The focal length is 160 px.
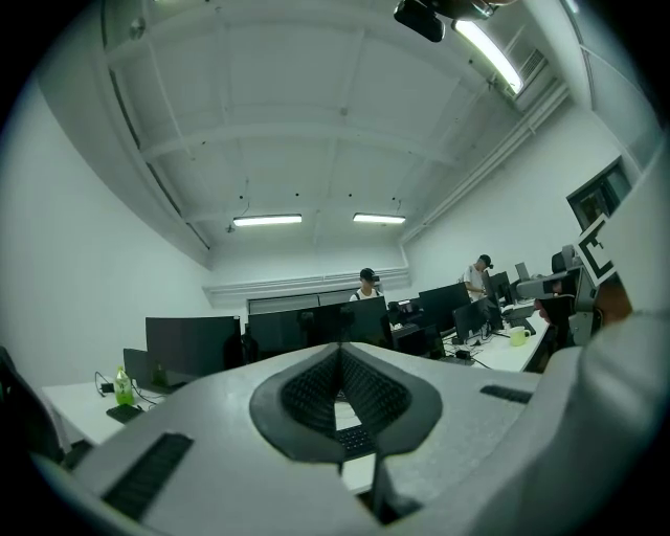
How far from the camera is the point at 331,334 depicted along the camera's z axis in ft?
2.110

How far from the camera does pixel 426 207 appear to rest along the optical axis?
3.561 meters

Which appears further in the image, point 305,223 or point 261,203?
point 305,223

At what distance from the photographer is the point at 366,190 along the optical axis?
10.145ft

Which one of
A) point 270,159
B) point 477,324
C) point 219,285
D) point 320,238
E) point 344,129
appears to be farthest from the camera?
point 320,238

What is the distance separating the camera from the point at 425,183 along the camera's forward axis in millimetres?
3049

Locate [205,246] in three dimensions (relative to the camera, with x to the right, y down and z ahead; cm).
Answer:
(-332.3, -51.3, 334.1)

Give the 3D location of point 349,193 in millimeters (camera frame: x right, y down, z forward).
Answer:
(261, -1535, 3116)

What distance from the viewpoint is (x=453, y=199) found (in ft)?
8.681

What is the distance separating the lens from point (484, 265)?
200.7 centimetres

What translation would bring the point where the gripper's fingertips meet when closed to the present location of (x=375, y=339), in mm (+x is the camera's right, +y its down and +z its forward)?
(167, 278, 560)

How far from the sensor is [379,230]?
437.1 centimetres

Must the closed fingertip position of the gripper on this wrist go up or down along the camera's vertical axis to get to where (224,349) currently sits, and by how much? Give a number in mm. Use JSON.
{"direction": "down", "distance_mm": 305}

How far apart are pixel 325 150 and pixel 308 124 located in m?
0.573

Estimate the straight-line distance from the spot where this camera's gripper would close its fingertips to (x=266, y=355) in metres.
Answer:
0.631

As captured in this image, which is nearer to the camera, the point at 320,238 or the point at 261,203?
the point at 261,203

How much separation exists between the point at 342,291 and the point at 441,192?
11.427 ft

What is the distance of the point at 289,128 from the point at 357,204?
6.837 feet

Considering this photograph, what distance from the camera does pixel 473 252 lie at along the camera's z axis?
2563 millimetres

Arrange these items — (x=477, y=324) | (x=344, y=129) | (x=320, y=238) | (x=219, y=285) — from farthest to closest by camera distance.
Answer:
(x=320, y=238), (x=219, y=285), (x=344, y=129), (x=477, y=324)

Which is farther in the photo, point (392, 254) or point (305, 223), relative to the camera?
point (392, 254)

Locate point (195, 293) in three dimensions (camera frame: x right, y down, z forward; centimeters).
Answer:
(-288.5, 55.2, 258.0)

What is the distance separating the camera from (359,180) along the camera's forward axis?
9.347ft

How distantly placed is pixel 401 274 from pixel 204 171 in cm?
514.7

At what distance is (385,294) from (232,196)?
442.4cm

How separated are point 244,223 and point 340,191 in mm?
1935

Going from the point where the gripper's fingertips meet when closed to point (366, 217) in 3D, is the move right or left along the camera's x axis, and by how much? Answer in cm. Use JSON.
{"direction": "right", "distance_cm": 57.8}
